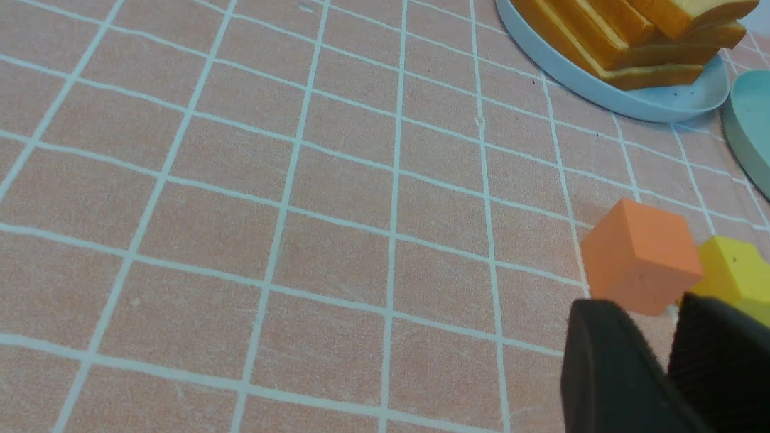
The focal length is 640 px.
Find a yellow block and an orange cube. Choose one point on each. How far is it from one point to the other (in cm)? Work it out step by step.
Yellow block: at (741, 281), depth ≈ 29.8 cm
Orange cube: at (641, 256), depth ≈ 28.8 cm
Offset in the image plane ≈ 5.1 cm
Depth offset = 29.8 - 28.8 = 1.0 cm
Distance = sqrt(offset in the image plane^2 + depth offset^2) = sqrt(5.1^2 + 1.0^2) = 5.2 cm
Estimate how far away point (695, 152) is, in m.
0.461
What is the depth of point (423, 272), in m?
0.281
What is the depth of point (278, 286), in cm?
24.6
